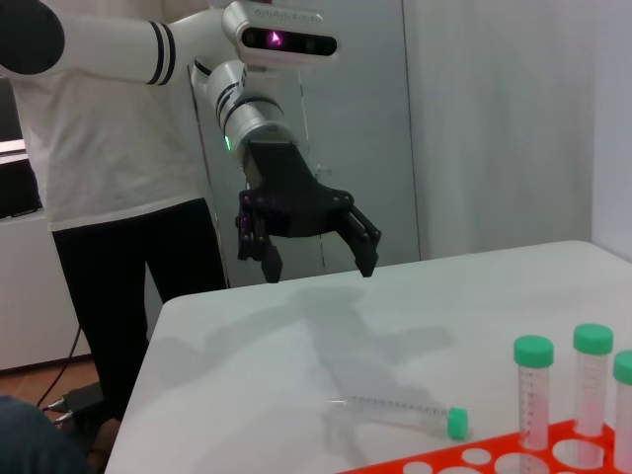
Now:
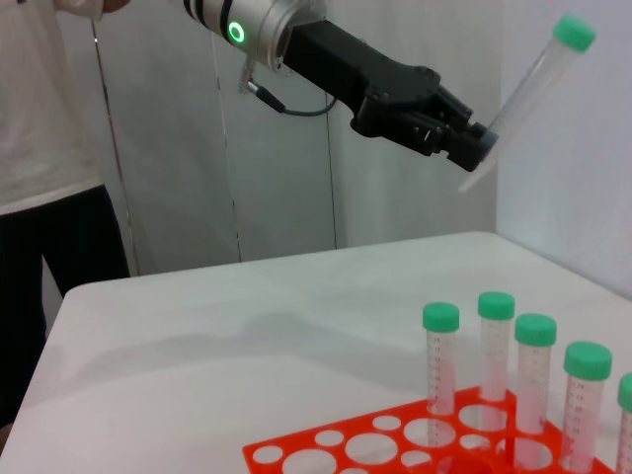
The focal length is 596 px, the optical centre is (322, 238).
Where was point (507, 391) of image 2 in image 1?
[604, 426]
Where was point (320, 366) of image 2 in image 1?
[406, 387]
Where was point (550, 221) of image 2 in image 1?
out of view
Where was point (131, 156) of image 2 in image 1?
[220, 163]
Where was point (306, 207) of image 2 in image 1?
[389, 210]
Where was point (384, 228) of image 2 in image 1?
[470, 232]
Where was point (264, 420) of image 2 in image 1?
[351, 441]
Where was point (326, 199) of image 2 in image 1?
[409, 201]
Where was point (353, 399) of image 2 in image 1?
[440, 423]
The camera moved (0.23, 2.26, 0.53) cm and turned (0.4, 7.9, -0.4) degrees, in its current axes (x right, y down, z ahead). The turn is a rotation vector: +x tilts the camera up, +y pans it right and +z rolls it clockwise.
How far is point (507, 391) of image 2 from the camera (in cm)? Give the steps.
Same point in image 1: (604, 426)
Lens distortion: small
With the camera's turn undone = (604, 426) rotated by (-0.4, -7.9, 0.4) degrees = (508, 422)
Parallax in y = 422 − 391 = 31 px
Pixels from centre = 422 − 238 = 184 px
Depth = (focal length × move down − pixels from centre × move ahead) / parallax = (596 × 2.26 − 184 × 0.53) / 31 = (1346.96 − 97.52) / 31 = 1249.44 / 31 = 40.3 cm
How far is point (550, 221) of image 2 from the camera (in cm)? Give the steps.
Same point in image 1: out of view, so can't triangulate
Depth by eye ≈ 78.9 cm
